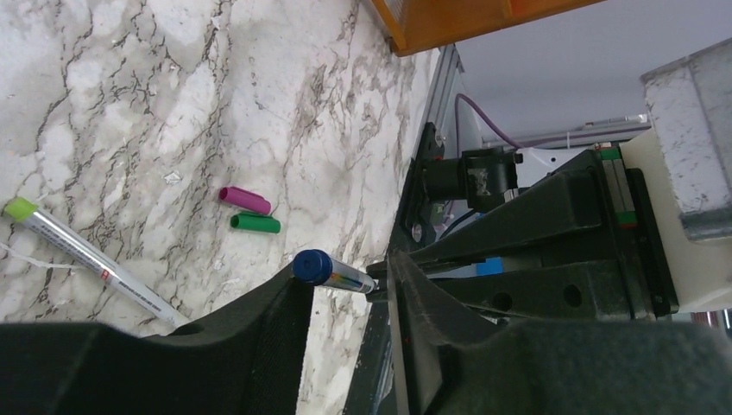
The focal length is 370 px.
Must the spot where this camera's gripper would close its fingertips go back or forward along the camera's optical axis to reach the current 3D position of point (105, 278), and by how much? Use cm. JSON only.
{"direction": "forward", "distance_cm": 5.3}

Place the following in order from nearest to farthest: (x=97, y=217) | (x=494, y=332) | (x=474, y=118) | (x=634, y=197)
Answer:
(x=494, y=332) < (x=634, y=197) < (x=97, y=217) < (x=474, y=118)

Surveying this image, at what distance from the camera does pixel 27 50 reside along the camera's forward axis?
182 mm

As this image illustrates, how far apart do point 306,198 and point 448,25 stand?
11.96 inches

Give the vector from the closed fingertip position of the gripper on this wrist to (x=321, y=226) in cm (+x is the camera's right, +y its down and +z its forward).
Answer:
(-4.0, -0.4, 22.3)

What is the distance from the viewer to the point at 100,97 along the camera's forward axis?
208 mm

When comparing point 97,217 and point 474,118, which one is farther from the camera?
point 474,118

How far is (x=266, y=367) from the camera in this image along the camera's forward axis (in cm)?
7.9

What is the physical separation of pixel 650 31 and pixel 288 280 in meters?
0.771

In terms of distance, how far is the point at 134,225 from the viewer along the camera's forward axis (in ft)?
0.726

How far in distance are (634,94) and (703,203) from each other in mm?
813

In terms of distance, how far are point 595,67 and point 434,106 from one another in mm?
325

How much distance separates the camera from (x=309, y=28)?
1.198 ft

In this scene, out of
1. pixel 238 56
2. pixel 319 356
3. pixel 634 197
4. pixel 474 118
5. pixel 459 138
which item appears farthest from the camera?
pixel 474 118

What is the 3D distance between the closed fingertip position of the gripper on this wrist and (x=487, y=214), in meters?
0.062

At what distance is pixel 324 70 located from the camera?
38.4 cm

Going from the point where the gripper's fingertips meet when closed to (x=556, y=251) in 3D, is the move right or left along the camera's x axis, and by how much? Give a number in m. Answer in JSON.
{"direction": "right", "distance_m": 0.080}

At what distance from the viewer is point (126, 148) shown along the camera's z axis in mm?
219

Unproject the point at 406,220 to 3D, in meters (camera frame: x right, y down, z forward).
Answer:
(0.050, 0.011, 0.518)

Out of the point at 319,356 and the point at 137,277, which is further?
the point at 319,356

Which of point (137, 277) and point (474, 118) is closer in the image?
point (137, 277)

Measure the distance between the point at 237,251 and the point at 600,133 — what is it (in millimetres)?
772

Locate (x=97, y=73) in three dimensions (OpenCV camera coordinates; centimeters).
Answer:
(-15.2, -7.7, 20.7)

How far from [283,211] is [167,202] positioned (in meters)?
0.104

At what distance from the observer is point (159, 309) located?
224mm

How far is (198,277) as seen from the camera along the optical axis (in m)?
0.256

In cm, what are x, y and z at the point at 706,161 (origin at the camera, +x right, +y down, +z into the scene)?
(7.0, -1.1, 7.7)
